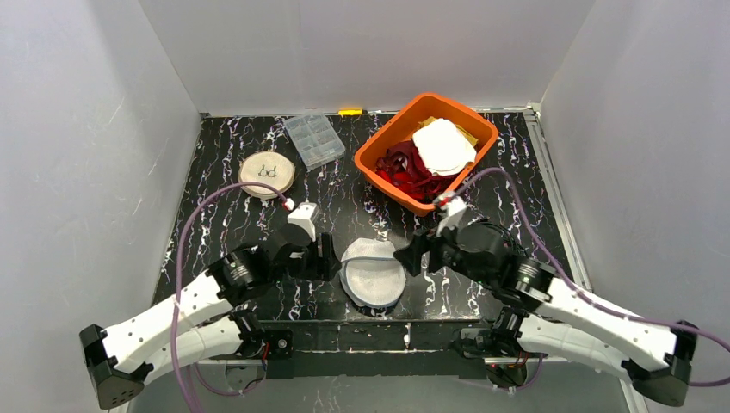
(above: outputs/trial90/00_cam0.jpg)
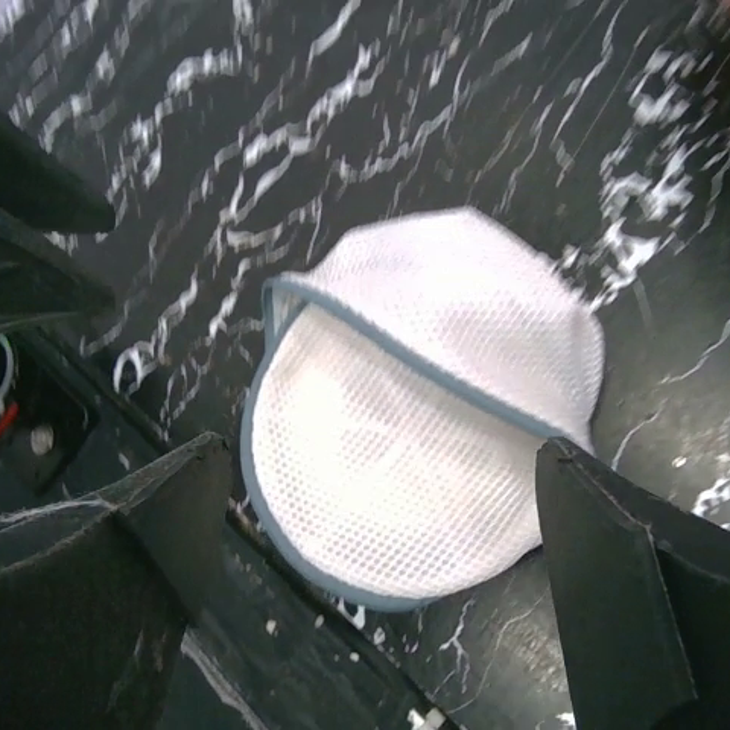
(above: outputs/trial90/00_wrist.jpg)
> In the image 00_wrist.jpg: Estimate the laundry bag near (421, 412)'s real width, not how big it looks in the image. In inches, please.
6.4 inches
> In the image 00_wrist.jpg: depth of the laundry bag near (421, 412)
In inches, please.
It's about 12.8 inches away.
